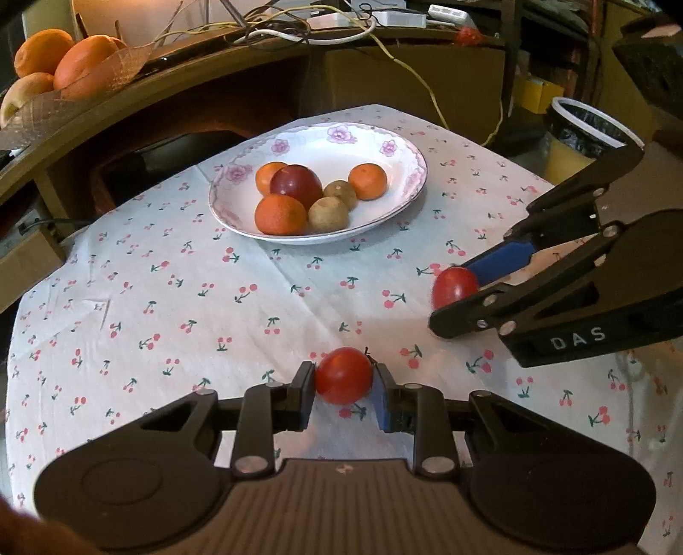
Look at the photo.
Query: does the table seen at (171,299) sit closer to the lens than the spot at (466,192) does
Answer yes or no.
Result: yes
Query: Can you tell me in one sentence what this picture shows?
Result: Two black grippers each hold a small red tomato over a table with a cherry-print cloth, where a floral-rimmed dish of fruit sits.
Query: Can you tell me whether the small red tomato seen at (344,375) or the lined waste bin seen at (591,128) is closer to the camera?
Result: the small red tomato
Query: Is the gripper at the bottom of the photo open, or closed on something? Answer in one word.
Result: Closed
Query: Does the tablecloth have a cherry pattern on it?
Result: Yes, the white tablecloth is printed with small red cherries.
